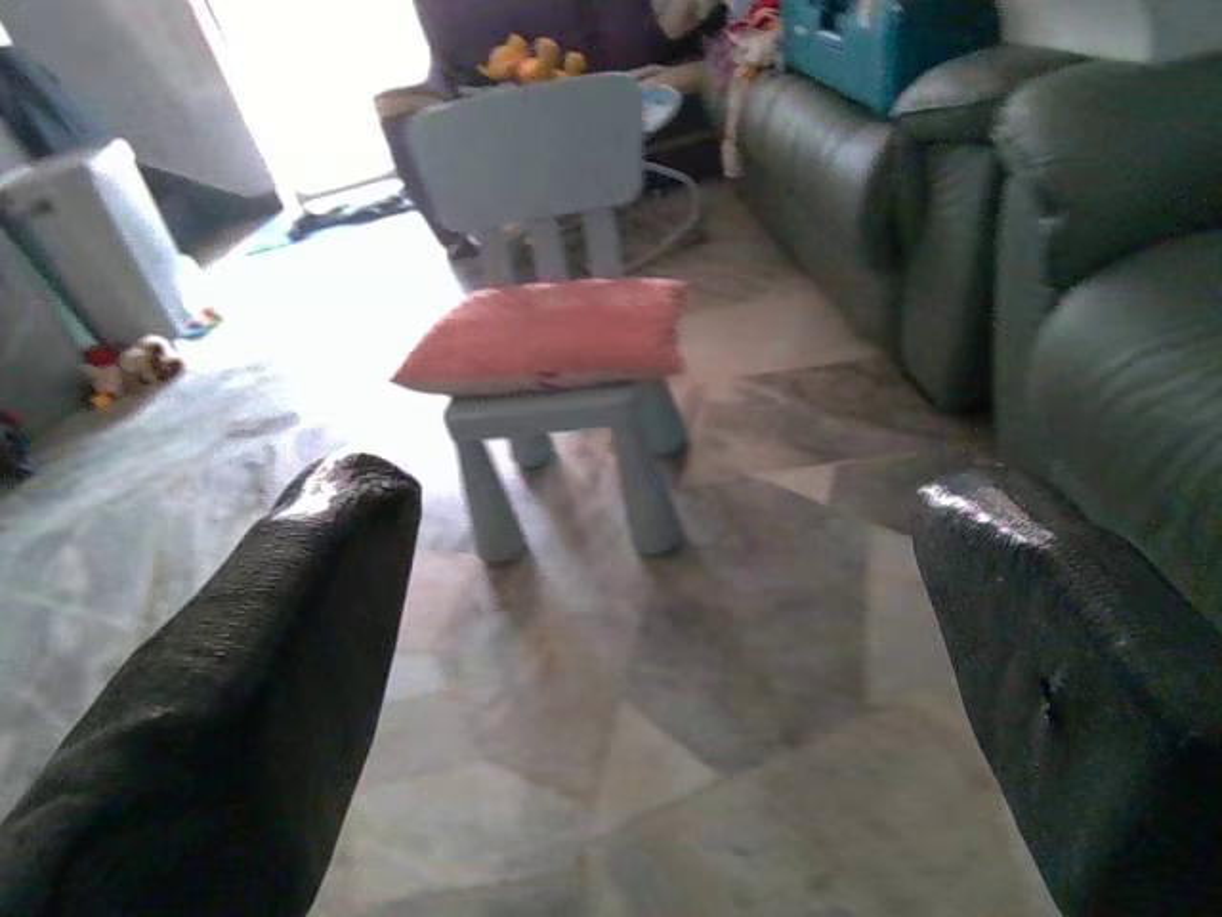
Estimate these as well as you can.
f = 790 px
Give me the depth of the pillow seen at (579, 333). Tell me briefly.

The estimated depth of the pillow seen at (579, 333) from the camera is 42.6 inches.

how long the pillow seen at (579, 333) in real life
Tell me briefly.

Physically, the pillow seen at (579, 333) is about 15.4 inches in length.

